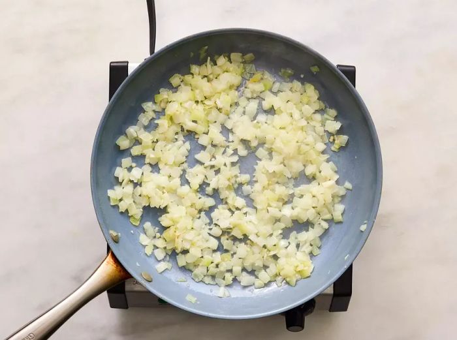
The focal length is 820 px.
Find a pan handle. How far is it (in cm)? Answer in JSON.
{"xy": [74, 301], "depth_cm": 76.7}
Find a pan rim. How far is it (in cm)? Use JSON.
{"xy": [341, 78], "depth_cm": 82.5}
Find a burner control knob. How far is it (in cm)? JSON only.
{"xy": [298, 316], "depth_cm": 82.3}
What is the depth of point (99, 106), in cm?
91.7
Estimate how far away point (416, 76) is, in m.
0.93
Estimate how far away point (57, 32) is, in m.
0.92
